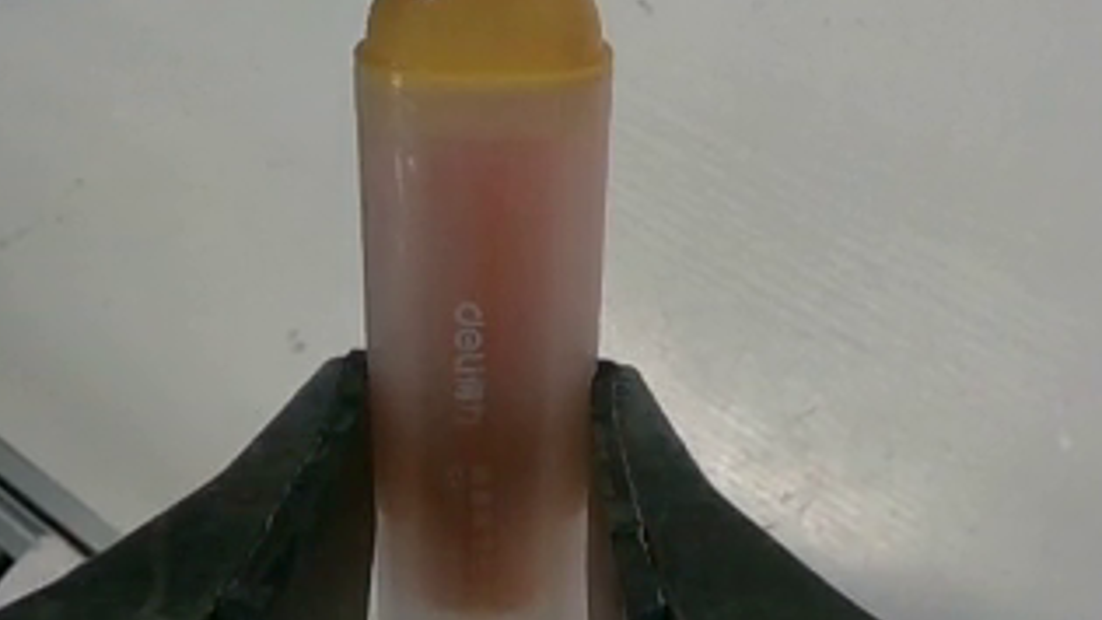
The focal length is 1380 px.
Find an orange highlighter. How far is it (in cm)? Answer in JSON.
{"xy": [484, 61], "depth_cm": 12.1}
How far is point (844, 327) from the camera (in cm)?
39.6
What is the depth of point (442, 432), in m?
0.137
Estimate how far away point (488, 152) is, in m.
0.124
